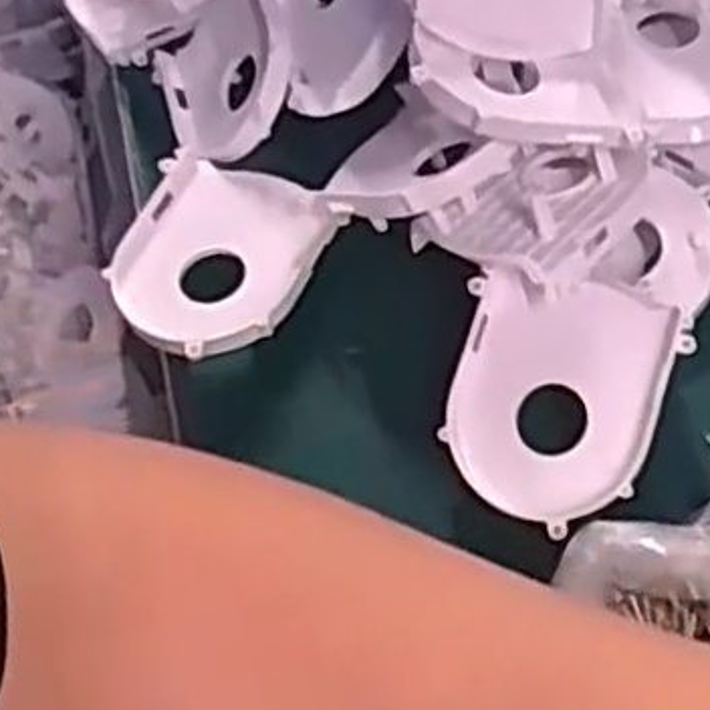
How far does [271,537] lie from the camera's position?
315 mm

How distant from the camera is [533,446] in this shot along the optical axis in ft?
1.292

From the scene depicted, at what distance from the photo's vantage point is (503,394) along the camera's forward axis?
1.306ft

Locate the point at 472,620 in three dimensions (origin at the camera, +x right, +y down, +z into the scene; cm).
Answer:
(3.0, 6.5, 30.3)

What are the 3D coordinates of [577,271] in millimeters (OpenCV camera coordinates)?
(72, -27, 384)

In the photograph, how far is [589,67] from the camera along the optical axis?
1.301 feet

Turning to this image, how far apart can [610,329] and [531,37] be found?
10.0 cm

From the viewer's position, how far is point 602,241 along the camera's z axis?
38.9 cm

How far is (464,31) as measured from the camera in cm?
38.4

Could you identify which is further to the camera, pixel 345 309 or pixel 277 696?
pixel 345 309

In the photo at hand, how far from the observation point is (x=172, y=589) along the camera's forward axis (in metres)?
0.308

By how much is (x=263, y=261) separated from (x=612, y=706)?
216 millimetres

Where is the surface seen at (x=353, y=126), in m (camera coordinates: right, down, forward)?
(0.000, -0.085, 0.452)

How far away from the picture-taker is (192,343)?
1.374 feet

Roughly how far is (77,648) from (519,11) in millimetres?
232

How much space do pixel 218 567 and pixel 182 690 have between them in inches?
1.27

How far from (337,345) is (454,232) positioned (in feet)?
0.214

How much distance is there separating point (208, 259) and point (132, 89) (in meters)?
0.118

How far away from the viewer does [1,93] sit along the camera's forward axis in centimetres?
75.8
